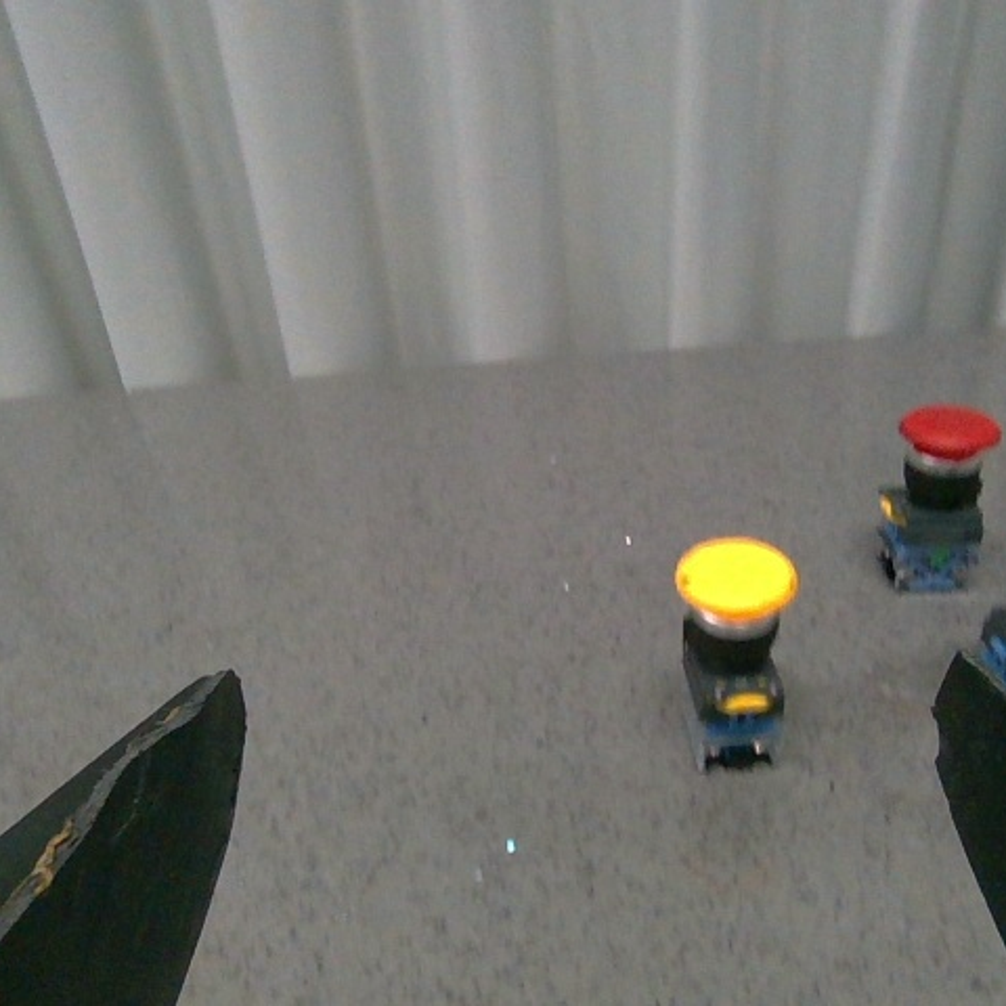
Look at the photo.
To set a cup at the far left of the pair in the image, next to which object should it go, the yellow button at (730, 577) or the red-capped button at (944, 430)?
The yellow button.
Suppose the yellow button at (730, 577) gets flicked horizontally so it leaves the picture as soon as possible. Does it go left or right?
Right.
